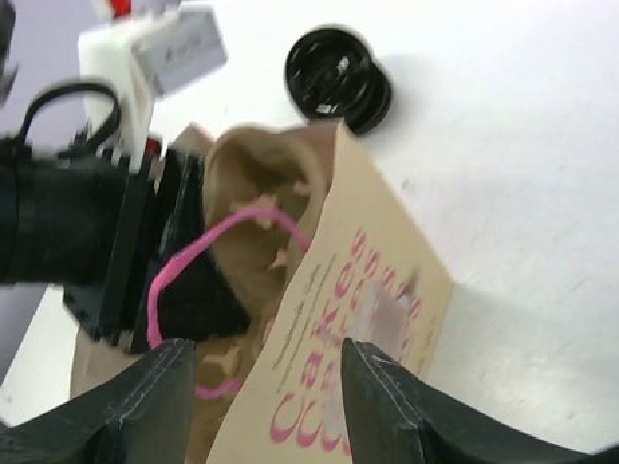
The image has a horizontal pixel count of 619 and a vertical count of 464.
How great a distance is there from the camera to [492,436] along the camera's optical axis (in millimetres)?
79

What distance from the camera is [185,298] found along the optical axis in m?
0.26

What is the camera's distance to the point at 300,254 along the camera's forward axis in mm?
283

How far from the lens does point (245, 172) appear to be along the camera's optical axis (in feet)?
1.02

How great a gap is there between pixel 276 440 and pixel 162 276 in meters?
0.12

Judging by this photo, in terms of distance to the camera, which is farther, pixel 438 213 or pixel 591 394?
pixel 438 213

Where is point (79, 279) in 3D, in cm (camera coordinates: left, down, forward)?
(10.5, 2.2, 23.3)

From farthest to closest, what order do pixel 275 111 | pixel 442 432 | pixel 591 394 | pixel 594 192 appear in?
pixel 275 111, pixel 594 192, pixel 591 394, pixel 442 432

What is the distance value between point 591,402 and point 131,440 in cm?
43.2

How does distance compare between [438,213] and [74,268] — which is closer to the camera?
[74,268]

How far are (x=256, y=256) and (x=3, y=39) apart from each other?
0.600ft

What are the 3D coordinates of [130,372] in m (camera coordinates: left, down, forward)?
(0.037, 0.029, 0.106)

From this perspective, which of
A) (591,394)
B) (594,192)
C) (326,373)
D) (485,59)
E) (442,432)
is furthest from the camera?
(485,59)

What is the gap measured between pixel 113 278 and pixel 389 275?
0.20 m

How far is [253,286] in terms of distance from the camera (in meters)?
0.30

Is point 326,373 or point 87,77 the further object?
point 326,373

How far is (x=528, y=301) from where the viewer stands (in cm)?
46.8

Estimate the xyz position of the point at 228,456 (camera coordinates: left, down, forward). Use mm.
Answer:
(39, 108, 246)

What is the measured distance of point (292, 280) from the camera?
264mm

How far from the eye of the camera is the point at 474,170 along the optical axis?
536 millimetres

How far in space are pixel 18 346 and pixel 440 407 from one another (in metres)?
0.84

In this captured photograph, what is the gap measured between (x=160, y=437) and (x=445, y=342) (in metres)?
0.42

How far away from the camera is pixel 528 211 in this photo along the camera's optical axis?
49.9 centimetres
